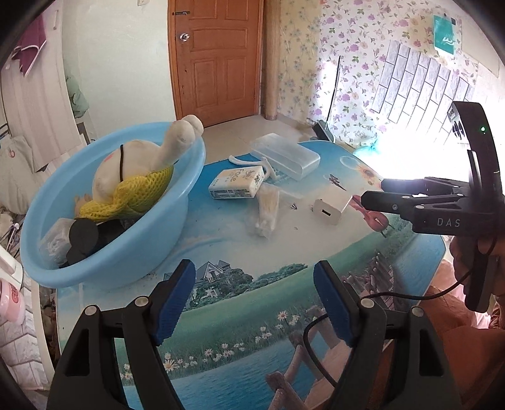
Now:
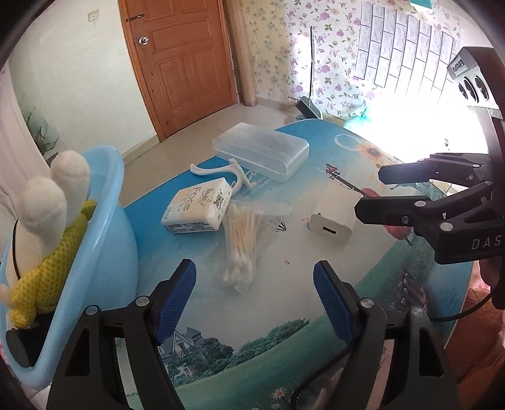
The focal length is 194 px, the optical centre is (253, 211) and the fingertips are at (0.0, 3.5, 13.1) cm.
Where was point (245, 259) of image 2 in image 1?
[271, 216]
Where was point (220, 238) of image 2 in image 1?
[250, 206]
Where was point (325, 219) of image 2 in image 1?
[324, 203]
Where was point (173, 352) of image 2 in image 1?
[204, 278]
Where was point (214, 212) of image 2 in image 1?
[254, 185]
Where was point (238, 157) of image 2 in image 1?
[268, 156]
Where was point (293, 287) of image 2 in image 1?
[298, 243]
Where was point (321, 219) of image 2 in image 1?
[322, 204]
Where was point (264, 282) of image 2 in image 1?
[279, 237]
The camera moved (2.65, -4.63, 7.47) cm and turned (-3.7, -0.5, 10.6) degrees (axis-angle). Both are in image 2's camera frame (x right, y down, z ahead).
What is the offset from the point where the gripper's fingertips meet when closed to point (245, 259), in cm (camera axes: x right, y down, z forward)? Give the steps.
In image 1: (271, 216)
Lens distortion: small
Without the rotation = (271, 216) rotated by (3.7, 0.5, -10.6) degrees = (272, 200)
Disparity in y = 200 − 259 = -59 px
Pixels from centre = 200 − 211 = -11 px
Depth = (focal length × move down − pixels from centre × move ahead) / disparity = (194 × (-4.63) − (-11) × 7.47) / (-59) = (-898.22 − (-82.17)) / (-59) = -816.05 / (-59) = 13.8 cm
Right of the camera = (x − centre x) × depth / focal length = (245 − 253) × 13.8 / 194 = -0.6 cm
Down from the camera = (y − centre y) × depth / focal length = (259 − 211) × 13.8 / 194 = 3.4 cm
Offset = (right, down, depth) − fingertips = (-0.6, 3.4, 13.8) − (0.0, 3.5, 13.1) = (-0.6, -0.1, 0.7) cm
Is that point where the fingertips would close? maybe
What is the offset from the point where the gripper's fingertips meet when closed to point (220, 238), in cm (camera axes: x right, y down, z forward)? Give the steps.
In image 1: (250, 206)
Lens distortion: small
Without the rotation = (250, 206) rotated by (3.7, 0.5, -10.6) degrees = (250, 194)
Disparity in y = 194 − 238 = -44 px
Pixels from centre = 194 − 211 = -17 px
Depth = (focal length × move down − pixels from centre × move ahead) / disparity = (194 × (-4.63) − (-17) × 7.47) / (-44) = (-898.22 − (-126.99)) / (-44) = -771.23 / (-44) = 17.5 cm
Right of the camera = (x − centre x) × depth / focal length = (220 − 253) × 17.5 / 194 = -3.0 cm
Down from the camera = (y − centre y) × depth / focal length = (238 − 211) × 17.5 / 194 = 2.4 cm
Offset = (right, down, depth) − fingertips = (-3.0, 2.4, 17.5) − (0.0, 3.5, 13.1) = (-3.0, -1.1, 4.4) cm
Is that point where the fingertips would close? no
